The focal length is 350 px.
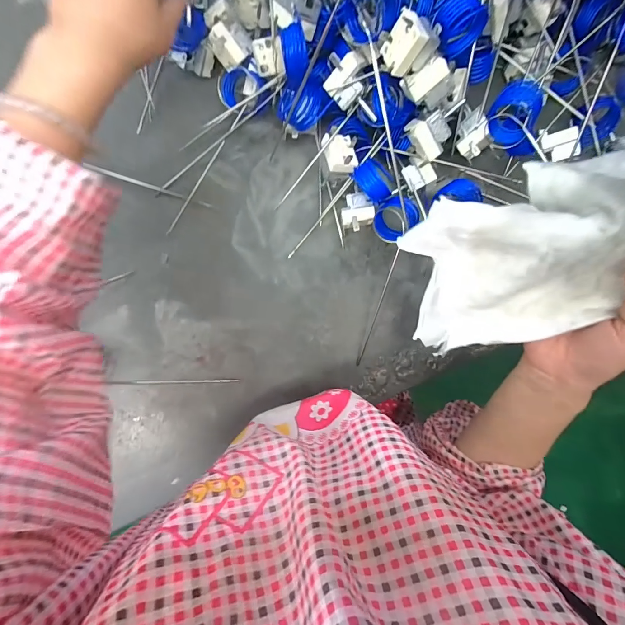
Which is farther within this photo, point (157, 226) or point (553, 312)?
point (157, 226)

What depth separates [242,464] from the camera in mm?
241

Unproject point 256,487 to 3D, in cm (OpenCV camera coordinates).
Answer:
(-3.6, 11.5, 23.0)

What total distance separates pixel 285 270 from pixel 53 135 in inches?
9.01

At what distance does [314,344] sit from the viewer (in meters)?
0.41

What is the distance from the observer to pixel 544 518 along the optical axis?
0.855 feet

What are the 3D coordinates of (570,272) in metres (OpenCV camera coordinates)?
(0.166, -0.025, 0.215)

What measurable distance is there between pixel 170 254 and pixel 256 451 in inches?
9.99

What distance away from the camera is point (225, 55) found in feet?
1.20

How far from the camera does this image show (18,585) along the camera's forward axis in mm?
170

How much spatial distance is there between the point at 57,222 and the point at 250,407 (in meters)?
0.27

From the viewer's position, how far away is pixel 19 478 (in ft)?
0.61

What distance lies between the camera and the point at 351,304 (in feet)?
1.33

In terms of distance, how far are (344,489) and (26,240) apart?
235 millimetres

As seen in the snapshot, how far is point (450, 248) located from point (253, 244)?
22.5 cm

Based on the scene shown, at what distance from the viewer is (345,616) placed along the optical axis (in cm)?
14.3

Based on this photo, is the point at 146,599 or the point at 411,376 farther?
the point at 411,376

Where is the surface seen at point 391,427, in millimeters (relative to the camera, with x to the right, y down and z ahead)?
(59, 85, 255)

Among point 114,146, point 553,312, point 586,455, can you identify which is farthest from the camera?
point 586,455

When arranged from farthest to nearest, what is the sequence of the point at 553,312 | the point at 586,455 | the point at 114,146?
the point at 586,455 > the point at 114,146 > the point at 553,312

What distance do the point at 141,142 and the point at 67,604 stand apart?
1.343 ft

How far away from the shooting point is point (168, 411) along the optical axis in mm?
416

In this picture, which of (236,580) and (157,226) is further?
(157,226)
